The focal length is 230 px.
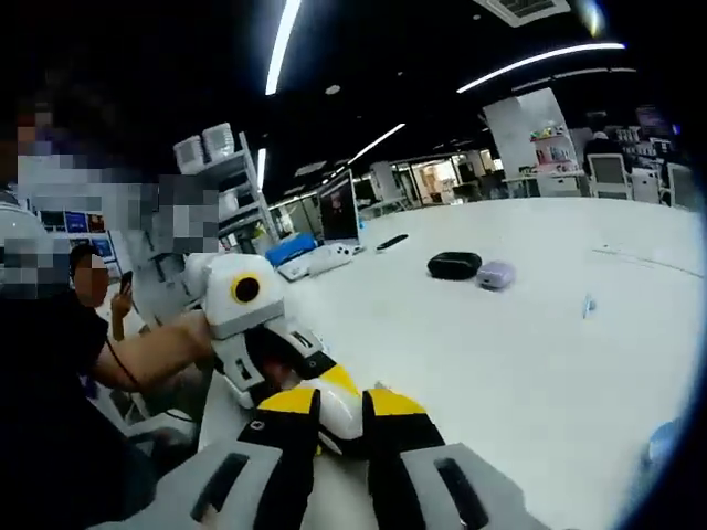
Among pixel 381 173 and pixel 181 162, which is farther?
pixel 381 173

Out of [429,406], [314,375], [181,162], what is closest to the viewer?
[429,406]

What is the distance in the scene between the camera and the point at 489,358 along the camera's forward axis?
15.9cm

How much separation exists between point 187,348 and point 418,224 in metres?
0.822

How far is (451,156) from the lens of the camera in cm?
466.5

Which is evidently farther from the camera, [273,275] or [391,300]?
[391,300]

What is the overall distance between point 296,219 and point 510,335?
18.574ft

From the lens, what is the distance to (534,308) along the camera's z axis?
0.182m

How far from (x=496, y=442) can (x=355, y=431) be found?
0.288 ft

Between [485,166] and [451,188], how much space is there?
1.081m

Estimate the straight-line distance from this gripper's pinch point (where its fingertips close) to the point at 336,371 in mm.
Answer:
49

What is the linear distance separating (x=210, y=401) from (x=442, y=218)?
887 millimetres

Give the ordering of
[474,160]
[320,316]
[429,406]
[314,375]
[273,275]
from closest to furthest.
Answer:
[429,406]
[314,375]
[273,275]
[320,316]
[474,160]

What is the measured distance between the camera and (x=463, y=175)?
4707 millimetres

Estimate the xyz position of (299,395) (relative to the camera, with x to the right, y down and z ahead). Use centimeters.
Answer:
(-2.0, 5.3, 9.5)

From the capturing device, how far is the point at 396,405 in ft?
0.292

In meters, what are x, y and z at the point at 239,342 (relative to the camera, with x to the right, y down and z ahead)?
(-0.093, 0.055, 0.186)

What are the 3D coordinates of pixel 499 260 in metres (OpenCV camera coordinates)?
(0.253, -0.033, 0.318)

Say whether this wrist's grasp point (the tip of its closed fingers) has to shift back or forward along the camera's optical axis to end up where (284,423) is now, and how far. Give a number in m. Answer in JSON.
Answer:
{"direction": "back", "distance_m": 0.058}

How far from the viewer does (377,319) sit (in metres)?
0.295

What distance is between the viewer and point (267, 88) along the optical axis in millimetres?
1818

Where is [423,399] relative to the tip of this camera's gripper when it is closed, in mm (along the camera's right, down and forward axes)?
(48, 34, 24)

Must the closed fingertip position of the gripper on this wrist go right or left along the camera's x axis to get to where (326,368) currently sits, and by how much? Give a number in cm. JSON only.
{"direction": "left", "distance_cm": 2.5}

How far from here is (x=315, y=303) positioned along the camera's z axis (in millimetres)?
430

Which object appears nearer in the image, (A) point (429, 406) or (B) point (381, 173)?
(A) point (429, 406)

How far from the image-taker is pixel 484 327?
0.197 meters

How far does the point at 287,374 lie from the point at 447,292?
0.735ft
